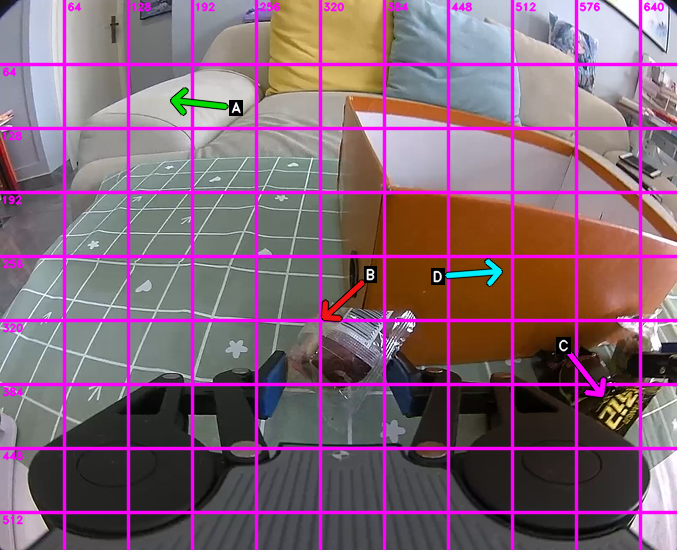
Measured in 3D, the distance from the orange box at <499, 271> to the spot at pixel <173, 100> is 69.6 centimeters.
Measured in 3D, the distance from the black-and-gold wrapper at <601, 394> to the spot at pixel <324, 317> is 18.2 centimeters.
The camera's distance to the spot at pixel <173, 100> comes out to 52.4 centimeters.
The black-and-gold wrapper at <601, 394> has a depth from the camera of 14.1 centimeters.
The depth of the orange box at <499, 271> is 13.7 centimeters.
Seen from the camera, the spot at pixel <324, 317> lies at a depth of 14.3 centimeters.
